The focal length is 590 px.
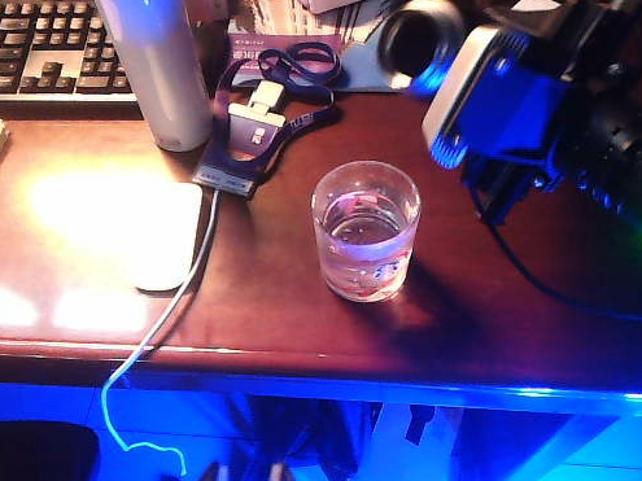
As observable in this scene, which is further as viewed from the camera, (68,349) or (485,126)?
(68,349)

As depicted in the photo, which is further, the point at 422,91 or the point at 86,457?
the point at 86,457

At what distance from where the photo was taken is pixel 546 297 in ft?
1.585

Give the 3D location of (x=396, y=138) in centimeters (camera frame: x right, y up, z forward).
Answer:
(7.4, 10.1, 57.9)

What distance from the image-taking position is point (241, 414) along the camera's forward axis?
1.298 metres

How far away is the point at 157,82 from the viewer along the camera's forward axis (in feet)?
1.652

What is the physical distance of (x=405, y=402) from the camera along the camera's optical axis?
1.588 ft

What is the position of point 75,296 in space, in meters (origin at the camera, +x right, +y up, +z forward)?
(-0.208, -0.047, 0.497)

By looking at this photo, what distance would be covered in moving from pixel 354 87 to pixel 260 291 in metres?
0.250

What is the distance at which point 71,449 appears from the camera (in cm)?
69.6

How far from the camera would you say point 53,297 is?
497mm

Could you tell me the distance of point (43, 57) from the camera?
2.035ft

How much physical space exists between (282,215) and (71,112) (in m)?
0.261

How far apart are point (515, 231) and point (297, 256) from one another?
191 millimetres

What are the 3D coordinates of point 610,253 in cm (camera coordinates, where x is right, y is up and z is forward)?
(24.3, -1.1, 50.3)

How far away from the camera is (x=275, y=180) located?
1.825 ft

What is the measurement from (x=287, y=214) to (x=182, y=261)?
103 millimetres

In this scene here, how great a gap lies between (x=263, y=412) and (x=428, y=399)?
0.729 m

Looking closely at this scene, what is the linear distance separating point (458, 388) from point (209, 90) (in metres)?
0.383

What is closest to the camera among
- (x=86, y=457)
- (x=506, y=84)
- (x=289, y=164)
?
(x=506, y=84)

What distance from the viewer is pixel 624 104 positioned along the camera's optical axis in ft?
1.123

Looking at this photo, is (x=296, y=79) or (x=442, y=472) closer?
(x=296, y=79)

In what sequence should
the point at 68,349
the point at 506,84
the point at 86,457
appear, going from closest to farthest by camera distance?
the point at 506,84, the point at 68,349, the point at 86,457
